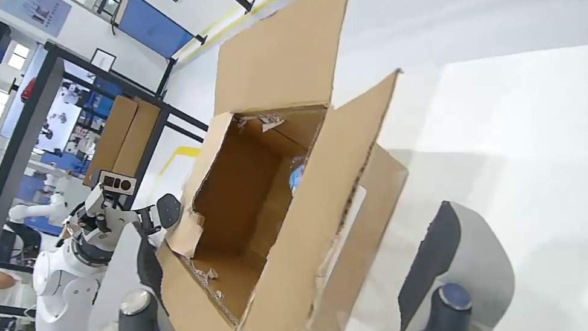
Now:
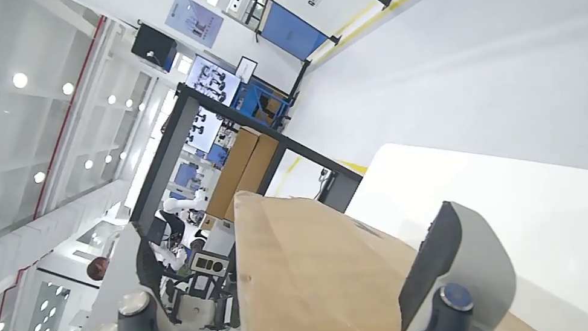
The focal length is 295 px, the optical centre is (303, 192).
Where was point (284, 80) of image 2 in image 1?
[148, 77]
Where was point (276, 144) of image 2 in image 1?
[157, 112]
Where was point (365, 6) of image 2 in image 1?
[229, 9]
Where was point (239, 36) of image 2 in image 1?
[91, 26]
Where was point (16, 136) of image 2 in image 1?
out of view
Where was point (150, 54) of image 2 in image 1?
out of view
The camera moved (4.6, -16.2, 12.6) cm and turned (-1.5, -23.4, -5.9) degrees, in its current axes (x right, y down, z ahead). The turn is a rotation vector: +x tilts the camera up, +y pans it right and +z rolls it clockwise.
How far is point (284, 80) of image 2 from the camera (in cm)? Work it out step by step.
Match in image 1: (148, 77)
Lens distortion: small
Without the rotation = (148, 77) rotated by (1.5, 23.4, 5.9) degrees = (291, 73)
Disparity in x = 291 − 284 = 7 px, too small to triangulate
Depth by eye ≈ 400.0 cm
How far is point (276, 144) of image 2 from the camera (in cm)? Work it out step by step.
Match in image 1: (157, 112)
Lens distortion: small
Without the rotation = (157, 112) rotated by (1.5, 23.4, 5.9) degrees = (295, 104)
Disparity in y = 104 − 144 = -40 px
Pixels from centre = 104 − 192 = -88 px
Depth = (focal length × move down − pixels from centre × move ahead) ÷ disparity = (295 × (-16.2) − (-88) × 12.6) ÷ (-40) = (-4779 − (-1108.8)) ÷ (-40) = -3670.2 ÷ (-40) = 91.8 cm
